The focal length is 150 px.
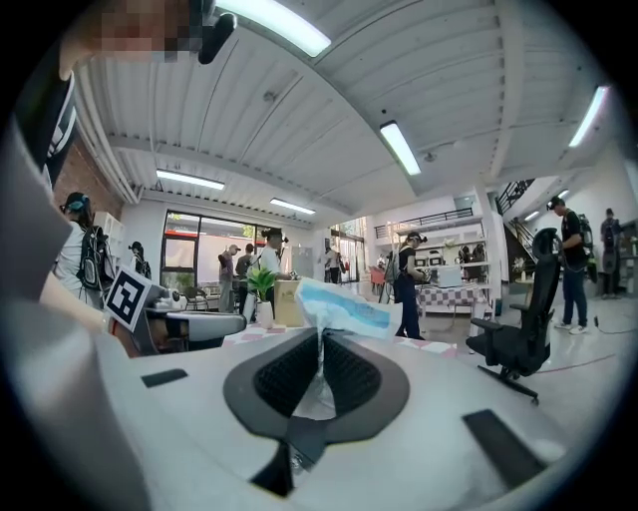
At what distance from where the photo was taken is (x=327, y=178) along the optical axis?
9.629 feet

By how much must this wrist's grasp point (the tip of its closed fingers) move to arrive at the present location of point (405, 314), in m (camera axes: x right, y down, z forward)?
(1.055, 0.719, 1.492)

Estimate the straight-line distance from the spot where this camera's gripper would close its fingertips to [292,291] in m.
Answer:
0.649

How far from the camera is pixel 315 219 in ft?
15.997

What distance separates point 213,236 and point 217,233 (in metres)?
0.147

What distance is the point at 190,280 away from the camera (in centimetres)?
332.0

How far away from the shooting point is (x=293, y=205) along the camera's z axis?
331.8 centimetres

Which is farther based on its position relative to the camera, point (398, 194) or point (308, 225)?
point (308, 225)

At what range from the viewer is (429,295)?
156.9 cm

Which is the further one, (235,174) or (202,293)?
(202,293)

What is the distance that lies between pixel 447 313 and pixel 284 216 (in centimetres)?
524.1

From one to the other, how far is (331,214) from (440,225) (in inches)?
117.13

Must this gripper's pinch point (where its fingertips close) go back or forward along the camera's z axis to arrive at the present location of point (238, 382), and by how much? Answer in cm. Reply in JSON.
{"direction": "back", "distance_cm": 5.2}

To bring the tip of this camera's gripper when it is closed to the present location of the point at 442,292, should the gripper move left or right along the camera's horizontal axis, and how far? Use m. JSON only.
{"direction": "right", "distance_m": 1.461}

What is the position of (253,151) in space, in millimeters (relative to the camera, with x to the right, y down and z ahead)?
(-1051, -1615, 2045)

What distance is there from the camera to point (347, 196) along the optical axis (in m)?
3.690

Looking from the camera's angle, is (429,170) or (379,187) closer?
(429,170)

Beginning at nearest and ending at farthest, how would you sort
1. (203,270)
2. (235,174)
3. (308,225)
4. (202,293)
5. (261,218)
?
(235,174), (202,293), (203,270), (261,218), (308,225)

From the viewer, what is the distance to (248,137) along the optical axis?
5.742ft

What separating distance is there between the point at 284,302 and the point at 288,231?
14.291 ft

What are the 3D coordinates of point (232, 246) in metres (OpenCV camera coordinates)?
(-1.970, -0.123, 3.156)

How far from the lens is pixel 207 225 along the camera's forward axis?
12.134ft

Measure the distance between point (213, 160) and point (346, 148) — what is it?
2.208 m

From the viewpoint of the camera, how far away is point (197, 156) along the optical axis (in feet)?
5.920

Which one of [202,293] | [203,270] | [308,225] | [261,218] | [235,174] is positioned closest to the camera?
[235,174]

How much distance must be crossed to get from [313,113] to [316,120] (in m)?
0.116

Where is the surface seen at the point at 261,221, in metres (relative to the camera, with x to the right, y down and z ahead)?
(-1.853, -0.982, 4.632)
